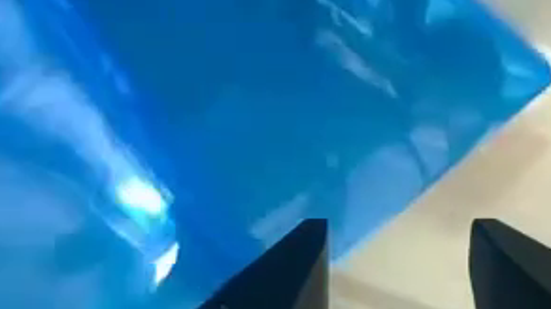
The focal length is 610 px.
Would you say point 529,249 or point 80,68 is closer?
point 529,249

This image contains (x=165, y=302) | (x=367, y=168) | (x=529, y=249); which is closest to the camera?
(x=529, y=249)

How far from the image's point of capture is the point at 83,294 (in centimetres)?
19.6

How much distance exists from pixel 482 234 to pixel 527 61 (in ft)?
0.236

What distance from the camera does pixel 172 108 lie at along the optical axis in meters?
0.159

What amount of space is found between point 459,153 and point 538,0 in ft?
0.155

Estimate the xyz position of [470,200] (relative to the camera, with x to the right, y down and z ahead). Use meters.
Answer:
(0.059, 0.014, 0.177)

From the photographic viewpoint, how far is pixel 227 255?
0.189m

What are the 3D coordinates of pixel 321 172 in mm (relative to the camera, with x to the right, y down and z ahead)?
(13, 5, 171)

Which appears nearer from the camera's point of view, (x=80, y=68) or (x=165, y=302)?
(x=80, y=68)

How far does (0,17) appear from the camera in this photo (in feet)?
0.476

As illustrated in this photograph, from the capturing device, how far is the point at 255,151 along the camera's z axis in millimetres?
167

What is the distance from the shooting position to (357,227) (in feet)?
0.603

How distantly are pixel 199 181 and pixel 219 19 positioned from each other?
49mm

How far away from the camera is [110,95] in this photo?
15.7 centimetres

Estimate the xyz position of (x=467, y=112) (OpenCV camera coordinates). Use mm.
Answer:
(51, -11, 158)

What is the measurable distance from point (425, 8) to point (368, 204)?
0.062m

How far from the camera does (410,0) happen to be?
14.0 cm

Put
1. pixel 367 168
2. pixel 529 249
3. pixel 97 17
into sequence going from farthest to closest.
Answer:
pixel 367 168 → pixel 97 17 → pixel 529 249

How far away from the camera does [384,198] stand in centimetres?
17.7

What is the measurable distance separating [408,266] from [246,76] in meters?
0.086

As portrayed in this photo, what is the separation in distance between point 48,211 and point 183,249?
3.9 cm

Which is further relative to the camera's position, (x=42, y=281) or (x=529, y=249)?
(x=42, y=281)
